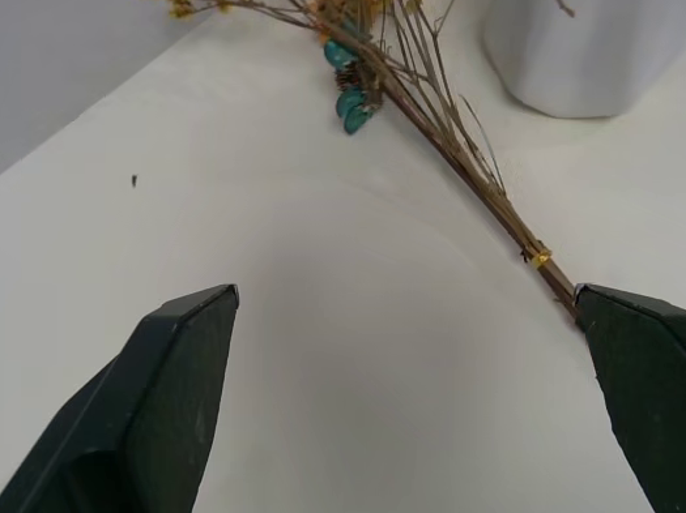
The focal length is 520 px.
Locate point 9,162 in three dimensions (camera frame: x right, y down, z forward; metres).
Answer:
(-0.179, -0.051, 0.278)

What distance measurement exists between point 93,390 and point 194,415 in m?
0.017

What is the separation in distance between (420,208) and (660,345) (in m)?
0.154

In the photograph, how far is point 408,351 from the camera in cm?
20.0

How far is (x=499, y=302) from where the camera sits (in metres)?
0.201

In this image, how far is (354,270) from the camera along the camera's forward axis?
21.8 cm

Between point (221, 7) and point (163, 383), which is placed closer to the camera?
point (163, 383)

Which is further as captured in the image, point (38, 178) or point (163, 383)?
point (38, 178)

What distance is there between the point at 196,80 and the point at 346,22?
8.8cm

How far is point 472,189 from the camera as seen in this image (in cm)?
21.9

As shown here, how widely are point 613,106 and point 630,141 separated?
0.057 feet

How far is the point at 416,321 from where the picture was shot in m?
0.204

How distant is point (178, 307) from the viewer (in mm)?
85

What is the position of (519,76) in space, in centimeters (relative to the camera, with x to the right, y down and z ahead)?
(7.4, -7.6, 21.6)

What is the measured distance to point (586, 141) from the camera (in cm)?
22.1

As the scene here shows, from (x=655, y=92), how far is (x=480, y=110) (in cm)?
7.7

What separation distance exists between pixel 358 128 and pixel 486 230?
0.255 ft

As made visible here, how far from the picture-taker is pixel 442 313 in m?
0.204

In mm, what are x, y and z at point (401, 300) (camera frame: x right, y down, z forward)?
(24, 18, 209)

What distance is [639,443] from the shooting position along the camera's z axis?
0.081 meters

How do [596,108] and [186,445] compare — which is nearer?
[186,445]
